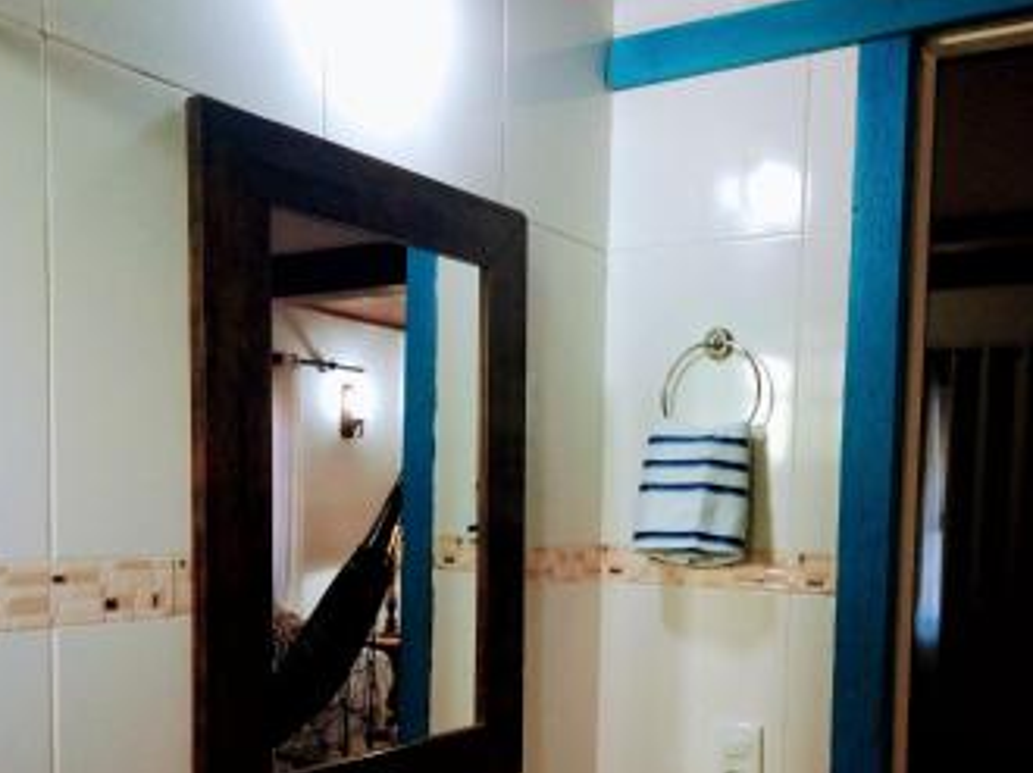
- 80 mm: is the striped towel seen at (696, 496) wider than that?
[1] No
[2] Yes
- [2] Yes
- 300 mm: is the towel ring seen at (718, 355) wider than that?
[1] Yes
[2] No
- [2] No
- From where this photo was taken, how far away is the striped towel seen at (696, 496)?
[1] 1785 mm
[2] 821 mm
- [1] 1785 mm
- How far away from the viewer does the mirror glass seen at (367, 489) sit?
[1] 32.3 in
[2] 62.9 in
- [2] 62.9 in
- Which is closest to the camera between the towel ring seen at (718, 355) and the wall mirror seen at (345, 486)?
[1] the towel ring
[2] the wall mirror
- [2] the wall mirror
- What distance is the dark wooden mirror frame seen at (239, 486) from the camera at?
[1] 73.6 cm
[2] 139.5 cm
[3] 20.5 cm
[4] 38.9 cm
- [2] 139.5 cm
